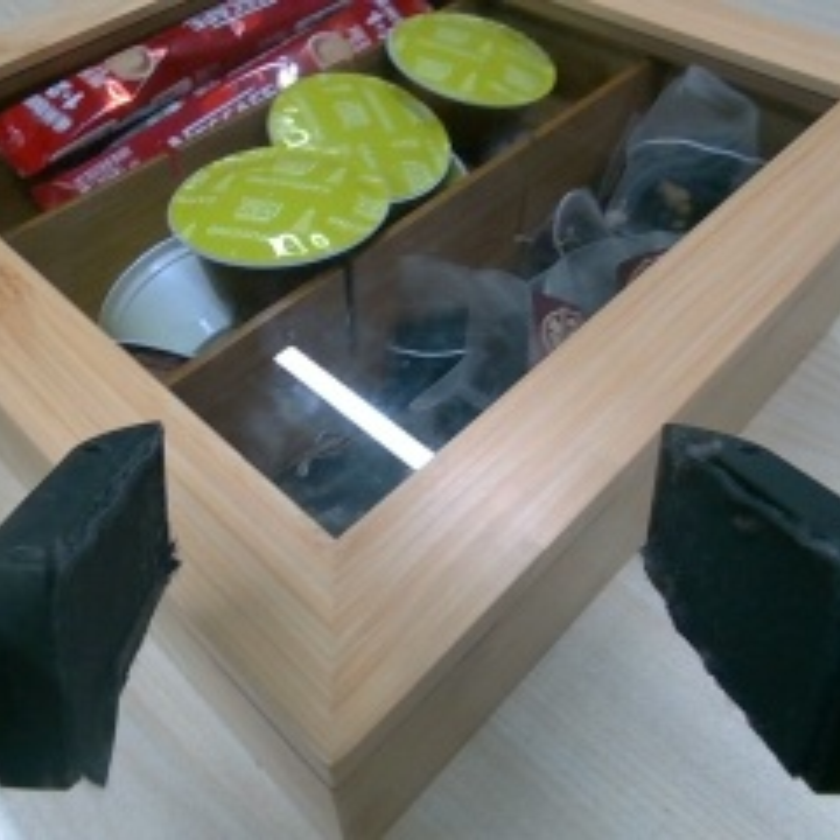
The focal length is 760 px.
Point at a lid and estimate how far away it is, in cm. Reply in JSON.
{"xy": [460, 54], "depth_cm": 23.4}
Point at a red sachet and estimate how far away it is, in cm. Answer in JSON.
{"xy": [99, 99], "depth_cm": 22.3}
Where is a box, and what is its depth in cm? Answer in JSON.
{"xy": [355, 635], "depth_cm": 10.8}
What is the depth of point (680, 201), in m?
0.21
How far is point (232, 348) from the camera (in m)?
0.16
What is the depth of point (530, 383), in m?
0.14
